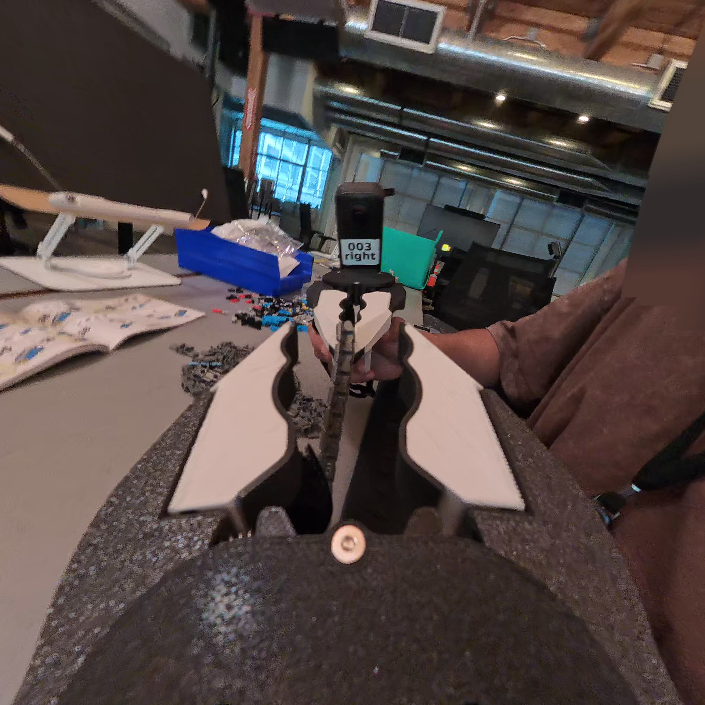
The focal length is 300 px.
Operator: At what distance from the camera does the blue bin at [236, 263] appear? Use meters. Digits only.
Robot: 0.704
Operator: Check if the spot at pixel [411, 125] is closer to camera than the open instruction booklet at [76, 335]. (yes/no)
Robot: No.
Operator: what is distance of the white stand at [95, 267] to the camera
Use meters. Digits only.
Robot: 0.546
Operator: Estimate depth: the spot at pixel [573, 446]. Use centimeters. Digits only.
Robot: 32.0
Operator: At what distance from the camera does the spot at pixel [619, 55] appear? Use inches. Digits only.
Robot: 113.7
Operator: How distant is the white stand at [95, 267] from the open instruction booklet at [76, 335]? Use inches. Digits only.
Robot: 12.2
